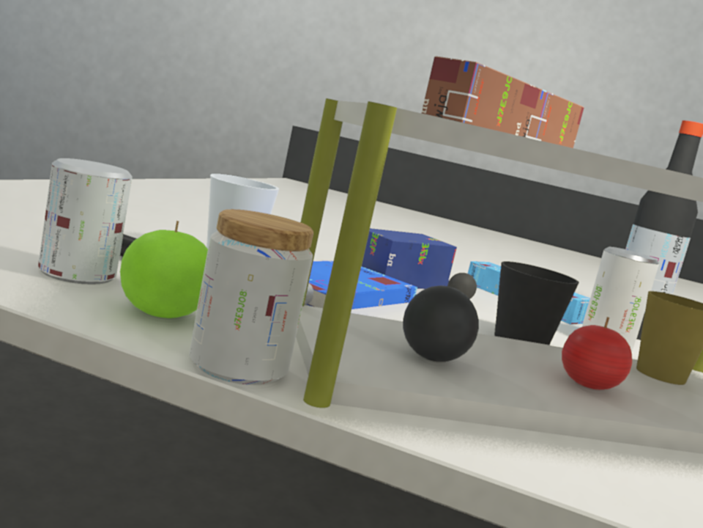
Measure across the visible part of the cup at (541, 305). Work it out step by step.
Real span ≈ 7.5 cm
Endpoints: (498, 298), (566, 309)
Apparent span = √((566 − 498)² + (309 − 298)²) = 69 px
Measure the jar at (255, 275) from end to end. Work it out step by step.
Real span ≈ 13.0 cm
Endpoints: (234, 382), (268, 213)
Apparent span = √((268 − 234)² + (382 − 213)²) = 172 px
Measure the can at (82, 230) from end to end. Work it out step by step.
Real span ≈ 11.8 cm
Endpoints: (74, 282), (93, 161)
Apparent span = √((93 − 74)² + (282 − 161)²) = 122 px
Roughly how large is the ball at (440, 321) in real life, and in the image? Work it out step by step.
Real span ≈ 6.4 cm
Endpoints: (440, 285), (440, 361)
Apparent span = 361 − 285 = 76 px
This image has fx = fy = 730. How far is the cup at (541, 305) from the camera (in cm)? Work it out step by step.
Distance from the camera = focal length × real span ÷ apparent span = 730 × 7.5 ÷ 69 = 79.3 cm
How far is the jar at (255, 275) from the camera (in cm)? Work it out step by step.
Distance from the camera = focal length × real span ÷ apparent span = 730 × 13.0 ÷ 172 = 55.2 cm
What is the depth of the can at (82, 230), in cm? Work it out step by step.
Distance from the camera = focal length × real span ÷ apparent span = 730 × 11.8 ÷ 122 = 70.6 cm
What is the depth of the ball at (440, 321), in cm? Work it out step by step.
Distance from the camera = focal length × real span ÷ apparent span = 730 × 6.4 ÷ 76 = 61.5 cm
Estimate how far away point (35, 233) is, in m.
0.858
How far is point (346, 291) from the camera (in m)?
0.518
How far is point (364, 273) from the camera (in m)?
0.943
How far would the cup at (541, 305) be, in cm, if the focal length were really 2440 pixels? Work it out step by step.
Distance from the camera = focal length × real span ÷ apparent span = 2440 × 7.5 ÷ 69 = 265.2 cm
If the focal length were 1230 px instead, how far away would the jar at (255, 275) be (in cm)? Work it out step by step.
Distance from the camera = focal length × real span ÷ apparent span = 1230 × 13.0 ÷ 172 = 93.0 cm
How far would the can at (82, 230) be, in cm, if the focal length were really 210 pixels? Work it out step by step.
Distance from the camera = focal length × real span ÷ apparent span = 210 × 11.8 ÷ 122 = 20.3 cm
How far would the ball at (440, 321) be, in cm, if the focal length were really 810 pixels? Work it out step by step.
Distance from the camera = focal length × real span ÷ apparent span = 810 × 6.4 ÷ 76 = 68.2 cm
